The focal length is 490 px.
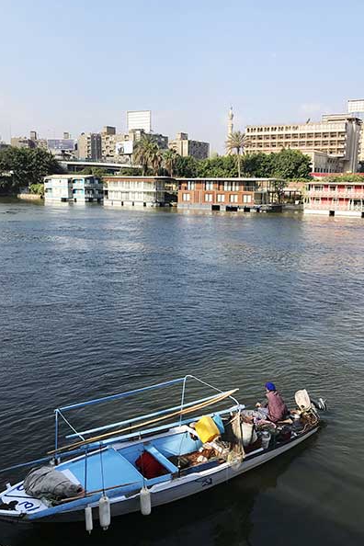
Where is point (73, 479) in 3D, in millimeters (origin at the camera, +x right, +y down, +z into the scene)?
(-2741, 5239, 12458)

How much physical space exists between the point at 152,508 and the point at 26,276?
31757mm

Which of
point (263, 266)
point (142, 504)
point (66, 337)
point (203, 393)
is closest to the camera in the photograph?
point (142, 504)

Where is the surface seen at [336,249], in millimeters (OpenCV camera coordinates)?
(19507, -2941, 62183)

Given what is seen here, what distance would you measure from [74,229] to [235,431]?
67.5 meters

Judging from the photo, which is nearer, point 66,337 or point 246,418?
point 246,418

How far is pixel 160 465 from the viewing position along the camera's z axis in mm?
13315

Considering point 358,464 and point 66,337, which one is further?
point 66,337

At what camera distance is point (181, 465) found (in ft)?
44.4

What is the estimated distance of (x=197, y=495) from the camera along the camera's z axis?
1372 cm

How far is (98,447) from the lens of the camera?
13.9m

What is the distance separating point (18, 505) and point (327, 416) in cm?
1159

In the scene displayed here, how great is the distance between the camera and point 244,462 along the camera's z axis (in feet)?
46.7

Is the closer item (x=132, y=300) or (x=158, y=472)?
(x=158, y=472)

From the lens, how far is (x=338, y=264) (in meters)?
52.0

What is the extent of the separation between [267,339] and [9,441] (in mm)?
14968

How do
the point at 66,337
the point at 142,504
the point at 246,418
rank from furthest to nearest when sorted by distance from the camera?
the point at 66,337 → the point at 246,418 → the point at 142,504

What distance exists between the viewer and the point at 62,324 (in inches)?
1120

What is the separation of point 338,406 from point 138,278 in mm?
25986

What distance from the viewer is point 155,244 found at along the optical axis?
64684 mm

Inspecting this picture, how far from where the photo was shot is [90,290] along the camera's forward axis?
37.1 m

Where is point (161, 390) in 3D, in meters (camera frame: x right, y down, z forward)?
(-0.85, 4.83, 20.27)

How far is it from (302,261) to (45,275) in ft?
89.5
